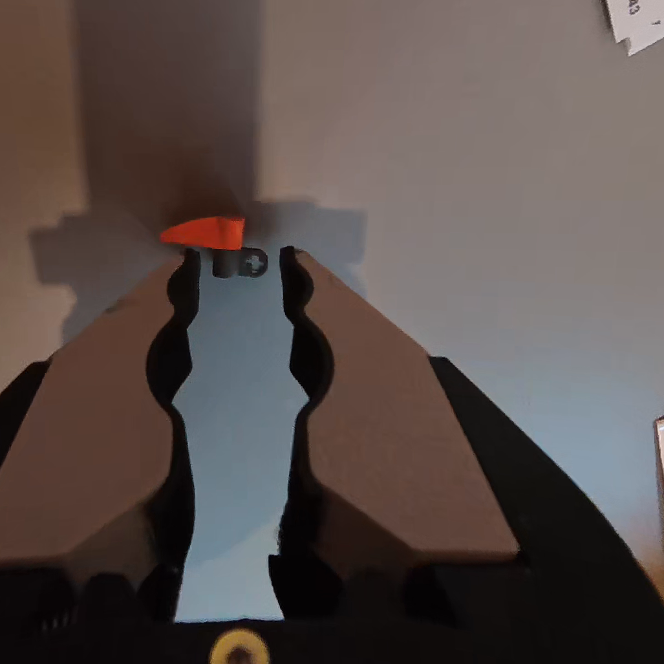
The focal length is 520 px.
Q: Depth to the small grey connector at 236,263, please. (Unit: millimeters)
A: 142 millimeters
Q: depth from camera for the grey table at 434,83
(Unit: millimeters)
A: 154 millimeters
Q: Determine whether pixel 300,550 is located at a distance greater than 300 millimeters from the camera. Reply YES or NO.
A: NO
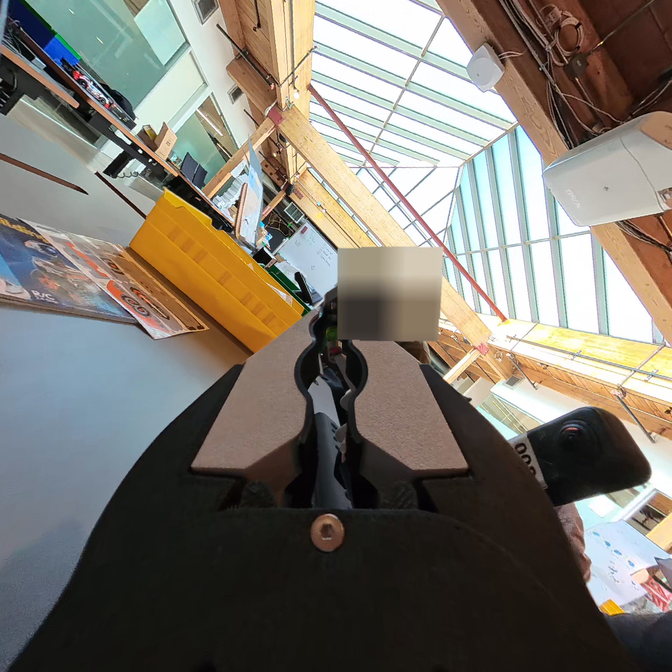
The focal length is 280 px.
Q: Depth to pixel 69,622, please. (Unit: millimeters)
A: 44 millimeters
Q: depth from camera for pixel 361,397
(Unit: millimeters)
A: 82 millimeters
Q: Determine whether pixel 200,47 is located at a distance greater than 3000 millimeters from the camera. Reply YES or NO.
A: YES
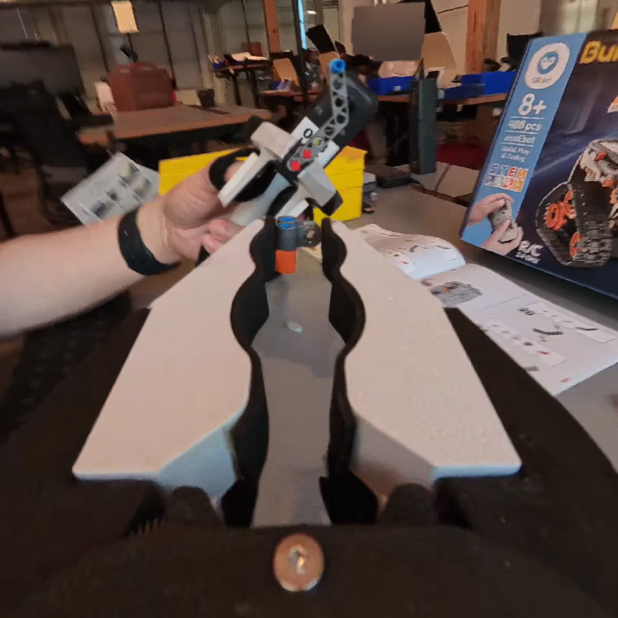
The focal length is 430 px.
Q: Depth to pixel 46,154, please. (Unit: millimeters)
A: 1993 millimeters
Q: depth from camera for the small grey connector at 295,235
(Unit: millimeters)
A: 152 millimeters
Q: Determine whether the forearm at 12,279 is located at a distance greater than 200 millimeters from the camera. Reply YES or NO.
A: YES
